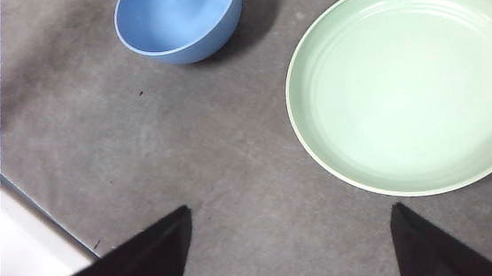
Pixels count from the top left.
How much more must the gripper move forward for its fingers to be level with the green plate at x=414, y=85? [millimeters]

roughly 225 millimeters

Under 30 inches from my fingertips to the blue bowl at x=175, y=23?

yes

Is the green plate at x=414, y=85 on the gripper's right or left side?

right

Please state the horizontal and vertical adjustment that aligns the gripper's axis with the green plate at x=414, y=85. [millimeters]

105 millimeters to the right; 23 millimeters down

